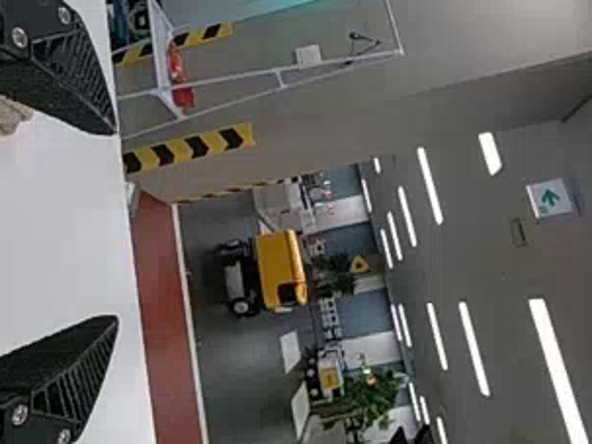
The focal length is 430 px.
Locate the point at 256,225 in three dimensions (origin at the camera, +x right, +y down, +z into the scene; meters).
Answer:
(-0.617, 0.060, 6.607)

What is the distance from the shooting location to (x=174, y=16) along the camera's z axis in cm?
236.5

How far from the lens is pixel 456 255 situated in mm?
6025

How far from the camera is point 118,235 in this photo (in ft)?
1.875

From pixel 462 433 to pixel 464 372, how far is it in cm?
181.9

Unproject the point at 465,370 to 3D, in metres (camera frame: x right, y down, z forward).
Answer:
(2.664, 2.336, 6.753)

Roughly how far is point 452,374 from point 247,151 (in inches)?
273.41

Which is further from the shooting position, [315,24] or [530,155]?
[530,155]

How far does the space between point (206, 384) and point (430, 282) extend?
588.0 cm

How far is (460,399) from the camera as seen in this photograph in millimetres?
7554

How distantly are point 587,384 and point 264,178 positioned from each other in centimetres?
284.2

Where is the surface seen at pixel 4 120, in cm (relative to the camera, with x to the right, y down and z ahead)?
(-26.3, -9.2, 37.0)

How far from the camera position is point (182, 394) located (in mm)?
2675

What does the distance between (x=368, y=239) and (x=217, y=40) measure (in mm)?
10676

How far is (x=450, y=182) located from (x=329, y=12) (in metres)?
3.837

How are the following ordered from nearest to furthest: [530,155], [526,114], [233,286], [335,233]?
[526,114] < [530,155] < [233,286] < [335,233]

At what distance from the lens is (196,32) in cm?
235.8

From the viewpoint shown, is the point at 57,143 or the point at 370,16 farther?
the point at 370,16

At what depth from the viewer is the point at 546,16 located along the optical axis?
6.901ft

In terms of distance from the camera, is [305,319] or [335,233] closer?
[305,319]

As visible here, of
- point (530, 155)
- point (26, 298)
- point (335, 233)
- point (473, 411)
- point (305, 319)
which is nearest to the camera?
point (26, 298)

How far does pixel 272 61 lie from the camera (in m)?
2.261

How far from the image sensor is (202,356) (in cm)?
314.3
